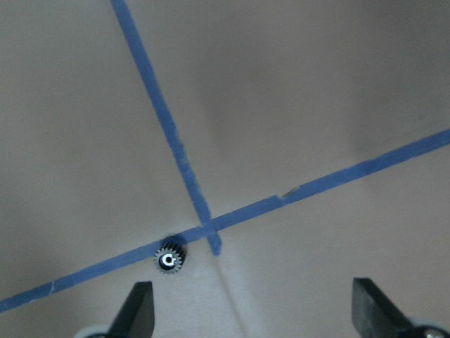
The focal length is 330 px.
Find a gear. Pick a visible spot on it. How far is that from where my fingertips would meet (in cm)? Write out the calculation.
Where the fingertips would meet: at (250, 287), depth ≈ 16.0 cm
Gear: at (169, 257), depth ≈ 27.5 cm
Forward = object depth - fingertip depth = 27.5 - 16.0 = 11.5 cm
Right of the fingertips ≈ -5.9 cm
Down from the fingertips ≈ 1.6 cm
Total distance = sqrt(forward^2 + right^2 + down^2) = sqrt(11.5^2 + (-5.9)^2 + 1.6^2) = 13.0 cm
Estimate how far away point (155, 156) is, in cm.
27.0
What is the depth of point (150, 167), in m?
0.271
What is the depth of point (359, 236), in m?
0.266
